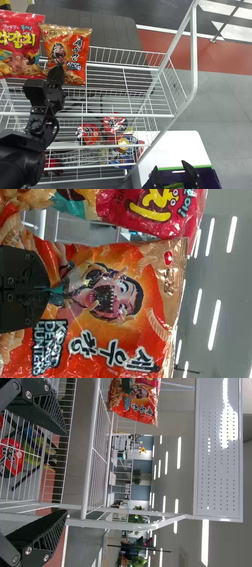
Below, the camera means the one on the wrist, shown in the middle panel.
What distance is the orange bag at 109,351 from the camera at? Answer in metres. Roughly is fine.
0.21 metres, roughly.
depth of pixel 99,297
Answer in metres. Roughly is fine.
About 0.19 metres.
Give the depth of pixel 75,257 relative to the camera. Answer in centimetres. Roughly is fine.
Estimated at 20 centimetres.
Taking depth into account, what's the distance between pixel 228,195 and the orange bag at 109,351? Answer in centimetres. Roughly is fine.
It comes to 150 centimetres.
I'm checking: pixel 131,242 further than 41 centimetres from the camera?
Nope
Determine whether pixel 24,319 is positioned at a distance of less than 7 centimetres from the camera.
Nope
